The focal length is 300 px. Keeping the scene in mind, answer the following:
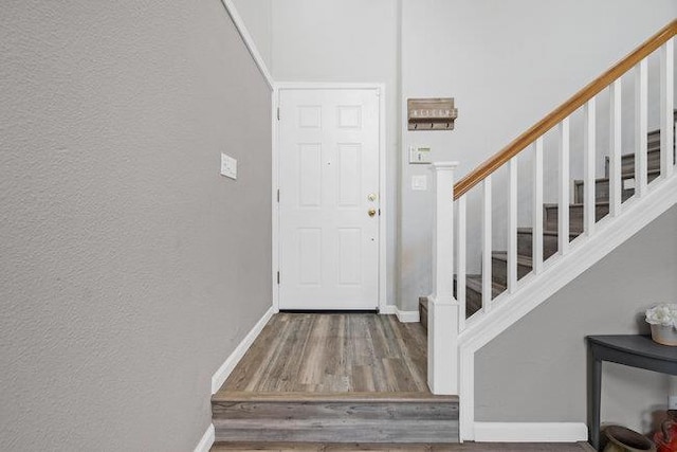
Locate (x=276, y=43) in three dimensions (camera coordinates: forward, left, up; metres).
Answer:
(2.69, 0.56, 1.64)

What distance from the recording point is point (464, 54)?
2.54m

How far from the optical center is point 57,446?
635mm

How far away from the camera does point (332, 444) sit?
1.37 metres

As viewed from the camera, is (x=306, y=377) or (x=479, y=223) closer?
(x=306, y=377)

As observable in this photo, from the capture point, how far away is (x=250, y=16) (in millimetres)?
2076

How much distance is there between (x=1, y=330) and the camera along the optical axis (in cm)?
53

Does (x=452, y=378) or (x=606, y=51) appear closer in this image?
(x=452, y=378)

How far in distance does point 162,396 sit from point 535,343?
5.20ft

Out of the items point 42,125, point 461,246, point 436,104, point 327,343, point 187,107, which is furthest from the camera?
point 436,104

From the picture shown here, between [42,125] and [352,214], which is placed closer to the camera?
[42,125]

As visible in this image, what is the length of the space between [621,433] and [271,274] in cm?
234

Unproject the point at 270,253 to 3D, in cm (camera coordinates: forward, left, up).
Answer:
(262, 60, -24)

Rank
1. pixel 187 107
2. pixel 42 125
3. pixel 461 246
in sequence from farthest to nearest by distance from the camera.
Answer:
pixel 461 246, pixel 187 107, pixel 42 125

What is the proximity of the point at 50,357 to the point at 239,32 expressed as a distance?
1847 mm

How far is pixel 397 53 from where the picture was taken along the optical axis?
8.75 ft

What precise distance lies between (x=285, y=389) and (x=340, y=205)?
64.3 inches

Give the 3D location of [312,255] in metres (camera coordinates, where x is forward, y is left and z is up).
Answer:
(2.76, 0.24, -0.27)

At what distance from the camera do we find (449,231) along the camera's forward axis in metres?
1.42

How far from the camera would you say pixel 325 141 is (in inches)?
108

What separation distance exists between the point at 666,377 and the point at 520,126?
6.36ft

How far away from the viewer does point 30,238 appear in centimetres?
59

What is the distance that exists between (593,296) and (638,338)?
0.25 m
